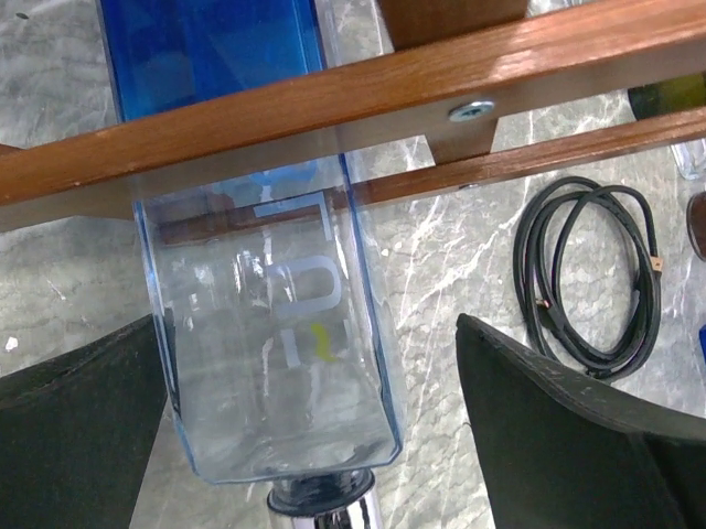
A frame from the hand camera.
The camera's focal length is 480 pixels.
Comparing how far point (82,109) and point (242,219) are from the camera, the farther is point (82,109).
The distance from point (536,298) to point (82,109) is 284mm.
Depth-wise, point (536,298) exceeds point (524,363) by 223mm.
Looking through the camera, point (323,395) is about 131mm away.
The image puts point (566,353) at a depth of 341mm.
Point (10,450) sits 70mm from the camera.
